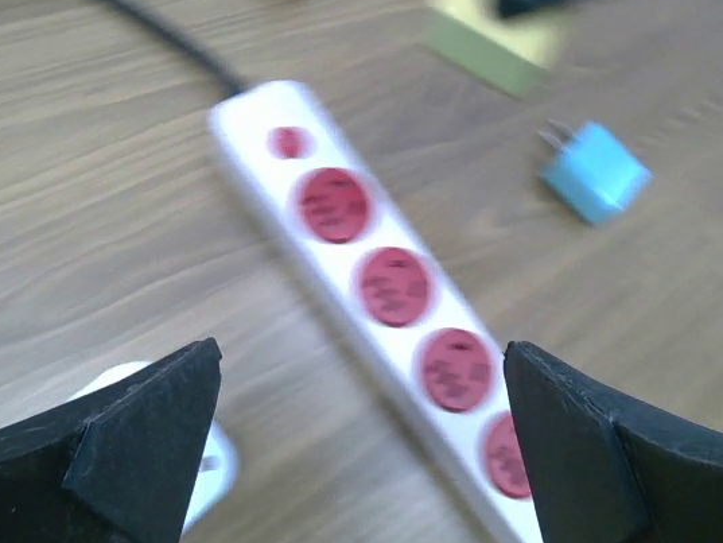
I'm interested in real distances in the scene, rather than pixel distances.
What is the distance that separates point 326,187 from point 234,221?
0.162 ft

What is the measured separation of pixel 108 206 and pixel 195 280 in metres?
0.051

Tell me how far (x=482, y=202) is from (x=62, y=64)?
0.220 metres

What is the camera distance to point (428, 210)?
0.281 metres

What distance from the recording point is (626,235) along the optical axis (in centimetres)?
31.0

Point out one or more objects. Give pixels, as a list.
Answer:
- white adapter (205, 469)

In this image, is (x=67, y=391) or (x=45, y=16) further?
(x=45, y=16)

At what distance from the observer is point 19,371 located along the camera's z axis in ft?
0.691

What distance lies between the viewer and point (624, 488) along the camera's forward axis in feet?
0.254

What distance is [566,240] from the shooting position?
0.977ft

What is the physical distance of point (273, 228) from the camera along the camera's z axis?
0.247 meters

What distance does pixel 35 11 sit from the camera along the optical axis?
0.863ft

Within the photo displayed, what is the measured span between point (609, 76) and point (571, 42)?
0.034m

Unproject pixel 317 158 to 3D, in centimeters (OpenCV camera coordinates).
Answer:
(-2.0, -5.1, 24.2)

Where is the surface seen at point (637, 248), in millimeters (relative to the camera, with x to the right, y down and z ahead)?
(166, -14, 309)

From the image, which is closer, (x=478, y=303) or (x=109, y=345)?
(x=109, y=345)

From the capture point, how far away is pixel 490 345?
0.233 meters

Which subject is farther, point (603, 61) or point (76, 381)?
point (603, 61)
